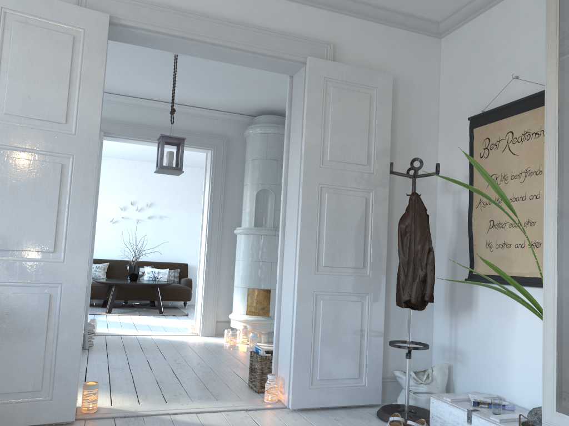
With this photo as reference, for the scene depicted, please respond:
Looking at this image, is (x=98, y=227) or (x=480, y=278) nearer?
(x=480, y=278)

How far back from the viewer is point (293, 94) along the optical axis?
11.8 feet

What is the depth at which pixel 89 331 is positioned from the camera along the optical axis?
16.3 feet

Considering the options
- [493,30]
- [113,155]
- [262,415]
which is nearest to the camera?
[262,415]

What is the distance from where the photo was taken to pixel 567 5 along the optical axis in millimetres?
4587

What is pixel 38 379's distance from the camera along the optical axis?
2.62m

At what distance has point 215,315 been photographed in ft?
19.9

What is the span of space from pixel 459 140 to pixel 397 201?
0.62 meters

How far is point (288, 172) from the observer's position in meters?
3.54

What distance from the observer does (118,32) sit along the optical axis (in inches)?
120

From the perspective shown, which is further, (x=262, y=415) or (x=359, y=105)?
(x=359, y=105)

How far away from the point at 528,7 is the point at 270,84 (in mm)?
2719

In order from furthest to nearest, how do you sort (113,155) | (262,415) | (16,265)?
(113,155) > (262,415) > (16,265)

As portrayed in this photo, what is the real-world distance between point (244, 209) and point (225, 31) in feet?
10.0

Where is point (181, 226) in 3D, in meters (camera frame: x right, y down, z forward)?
(-2.09, 0.09, 9.99)

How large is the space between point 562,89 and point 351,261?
3.05 meters

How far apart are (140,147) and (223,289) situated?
362 cm

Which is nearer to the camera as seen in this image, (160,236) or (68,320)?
(68,320)

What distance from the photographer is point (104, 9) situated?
2.92 meters

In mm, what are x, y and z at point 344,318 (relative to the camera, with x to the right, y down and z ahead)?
(405, 646, 3306)

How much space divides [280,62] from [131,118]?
3127 mm

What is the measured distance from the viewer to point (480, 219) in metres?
3.23

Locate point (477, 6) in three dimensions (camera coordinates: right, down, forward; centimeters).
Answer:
(133, -148, 338)
